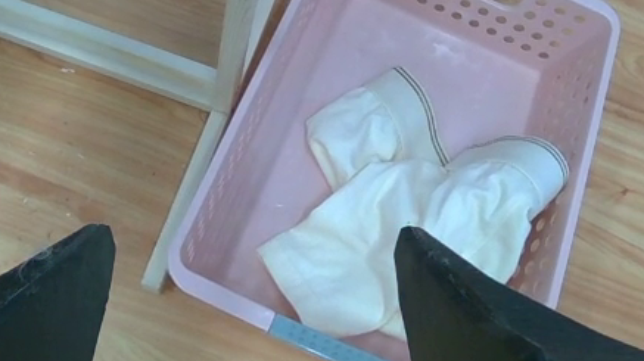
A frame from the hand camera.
Should a rope on the pink basket near x=544, y=30 be pulled rightwards to centre it in the frame? Format: JSON
=> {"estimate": "no"}
Which half of the frame is the better place to drop a tool that must not touch the part of the pink basket near x=544, y=30, right or left? Format: JSON
=> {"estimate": "left"}
